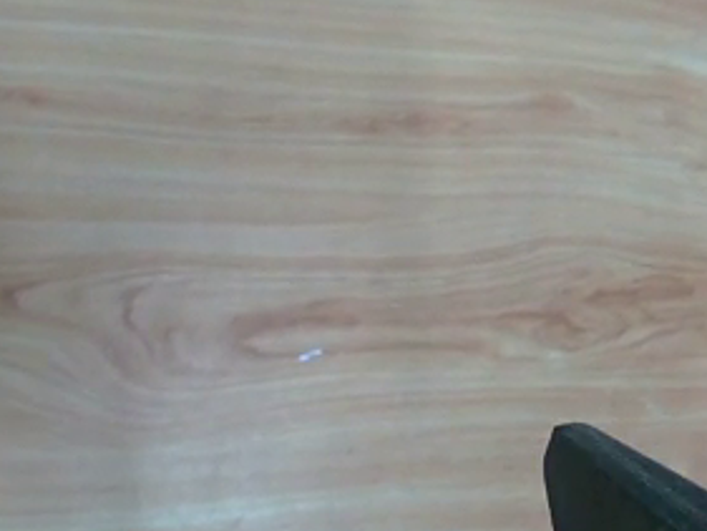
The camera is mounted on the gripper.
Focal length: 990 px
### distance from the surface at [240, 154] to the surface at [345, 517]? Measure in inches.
5.6 inches.

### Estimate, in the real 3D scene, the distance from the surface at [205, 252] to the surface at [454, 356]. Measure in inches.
4.3 inches.

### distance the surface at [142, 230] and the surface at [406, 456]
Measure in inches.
5.3 inches.

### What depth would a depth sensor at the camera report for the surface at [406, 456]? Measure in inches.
15.2 inches.

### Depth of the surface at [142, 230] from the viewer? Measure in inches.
13.6 inches.

